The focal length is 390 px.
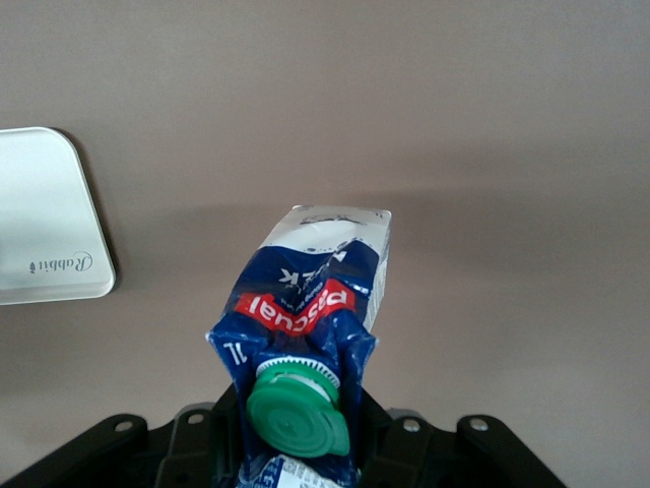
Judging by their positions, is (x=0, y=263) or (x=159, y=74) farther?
(x=0, y=263)

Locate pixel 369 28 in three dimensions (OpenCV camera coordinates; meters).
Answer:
(0.044, -0.228, 0.412)

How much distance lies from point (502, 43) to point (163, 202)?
1.406ft

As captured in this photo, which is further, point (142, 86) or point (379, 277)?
point (142, 86)

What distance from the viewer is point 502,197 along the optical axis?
48.2cm

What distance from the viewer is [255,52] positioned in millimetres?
421

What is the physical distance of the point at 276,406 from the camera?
113mm

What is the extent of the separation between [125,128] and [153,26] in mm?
115

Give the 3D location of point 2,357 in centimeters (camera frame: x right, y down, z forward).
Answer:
(-47.7, 16.4, 57.2)

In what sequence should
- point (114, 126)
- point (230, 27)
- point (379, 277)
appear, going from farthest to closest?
point (114, 126) > point (230, 27) > point (379, 277)

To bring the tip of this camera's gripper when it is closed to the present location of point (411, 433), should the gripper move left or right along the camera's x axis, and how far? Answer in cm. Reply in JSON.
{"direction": "right", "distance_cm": 3.4}

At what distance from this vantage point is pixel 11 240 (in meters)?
0.498

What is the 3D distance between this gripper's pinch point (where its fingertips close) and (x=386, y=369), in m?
0.448

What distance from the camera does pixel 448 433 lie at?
108mm

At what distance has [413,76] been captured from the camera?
1.411 feet

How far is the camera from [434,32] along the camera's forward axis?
413mm

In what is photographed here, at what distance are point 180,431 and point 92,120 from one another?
0.449 meters

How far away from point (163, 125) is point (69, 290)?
264mm

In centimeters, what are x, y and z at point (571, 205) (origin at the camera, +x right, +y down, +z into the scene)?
(30.4, -4.9, 48.6)

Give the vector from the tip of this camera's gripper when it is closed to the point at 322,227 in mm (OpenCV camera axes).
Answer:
(8, -69, 43)

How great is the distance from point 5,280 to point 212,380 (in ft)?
1.014

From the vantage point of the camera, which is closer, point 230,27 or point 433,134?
point 230,27

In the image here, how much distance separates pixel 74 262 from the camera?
50.8 centimetres

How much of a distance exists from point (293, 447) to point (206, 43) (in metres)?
0.426

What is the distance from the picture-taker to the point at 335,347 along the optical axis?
0.387 feet

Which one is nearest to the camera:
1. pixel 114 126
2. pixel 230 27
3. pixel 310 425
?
pixel 310 425

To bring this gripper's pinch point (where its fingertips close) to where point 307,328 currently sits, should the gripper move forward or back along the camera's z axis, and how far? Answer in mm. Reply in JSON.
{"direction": "back", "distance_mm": 38}
